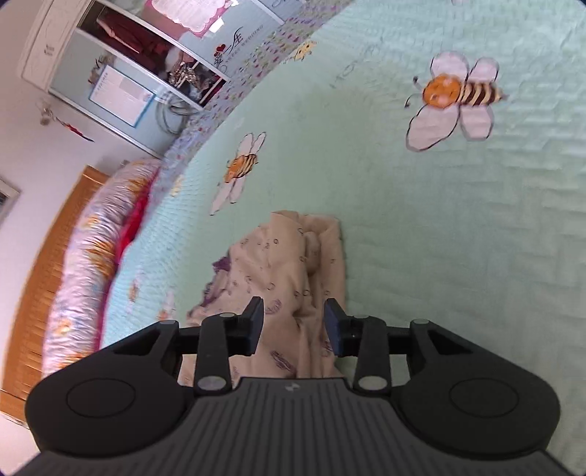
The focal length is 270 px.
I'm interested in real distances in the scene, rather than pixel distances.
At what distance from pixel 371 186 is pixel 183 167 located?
89.6 centimetres

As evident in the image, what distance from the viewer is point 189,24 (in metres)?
1.549

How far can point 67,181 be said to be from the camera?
58.45 inches

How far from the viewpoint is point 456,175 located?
168 mm

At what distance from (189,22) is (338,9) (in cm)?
170.6

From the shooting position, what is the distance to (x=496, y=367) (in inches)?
1.99

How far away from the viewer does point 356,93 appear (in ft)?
1.011

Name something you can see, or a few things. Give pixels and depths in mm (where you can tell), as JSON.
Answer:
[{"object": "wooden headboard", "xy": [40, 278]}, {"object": "bedspread", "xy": [458, 238], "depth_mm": 151}]

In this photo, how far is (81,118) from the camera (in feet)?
5.906

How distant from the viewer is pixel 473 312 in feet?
0.413

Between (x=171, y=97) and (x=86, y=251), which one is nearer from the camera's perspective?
(x=86, y=251)

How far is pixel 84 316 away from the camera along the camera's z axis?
31.12 inches

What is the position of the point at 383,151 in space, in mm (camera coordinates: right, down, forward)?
(81, -81, 232)

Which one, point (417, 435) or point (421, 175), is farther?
point (421, 175)

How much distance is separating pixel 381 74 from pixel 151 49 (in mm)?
2444

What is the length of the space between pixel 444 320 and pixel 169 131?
2.679m

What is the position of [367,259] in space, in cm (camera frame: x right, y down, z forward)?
(5.5, 1.5, 19.8)
